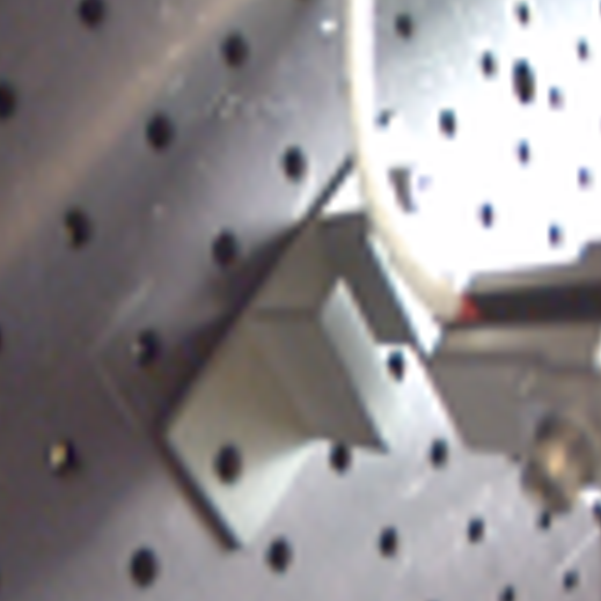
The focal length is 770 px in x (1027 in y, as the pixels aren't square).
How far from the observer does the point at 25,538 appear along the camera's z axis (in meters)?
0.141

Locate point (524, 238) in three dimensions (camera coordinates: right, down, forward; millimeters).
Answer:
(69, -15, 230)

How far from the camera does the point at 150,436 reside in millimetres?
157

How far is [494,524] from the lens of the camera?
0.221m

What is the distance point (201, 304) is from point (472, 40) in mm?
107

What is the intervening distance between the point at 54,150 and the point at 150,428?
47mm

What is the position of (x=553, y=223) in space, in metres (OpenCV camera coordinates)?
(0.082, -0.019, 0.242)

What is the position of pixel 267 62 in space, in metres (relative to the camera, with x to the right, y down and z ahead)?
(-0.008, -0.042, 0.176)

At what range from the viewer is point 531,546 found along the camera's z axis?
23.1 centimetres

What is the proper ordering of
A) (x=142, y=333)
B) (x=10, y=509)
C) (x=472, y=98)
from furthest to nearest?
(x=472, y=98)
(x=142, y=333)
(x=10, y=509)

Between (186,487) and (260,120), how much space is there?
0.064 m

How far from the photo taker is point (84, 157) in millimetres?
149

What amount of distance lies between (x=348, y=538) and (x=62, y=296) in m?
0.085

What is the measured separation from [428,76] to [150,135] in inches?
3.16

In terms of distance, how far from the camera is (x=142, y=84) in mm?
157

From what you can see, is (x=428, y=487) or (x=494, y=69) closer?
(x=428, y=487)

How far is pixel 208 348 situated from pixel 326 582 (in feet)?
0.177

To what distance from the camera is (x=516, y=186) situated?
22.9 cm

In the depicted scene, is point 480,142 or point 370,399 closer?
point 370,399

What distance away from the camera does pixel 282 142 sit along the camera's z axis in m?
0.178

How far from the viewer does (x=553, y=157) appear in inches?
9.47

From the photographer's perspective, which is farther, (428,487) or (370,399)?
(428,487)

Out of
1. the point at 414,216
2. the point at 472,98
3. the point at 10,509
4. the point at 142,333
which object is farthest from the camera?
the point at 472,98
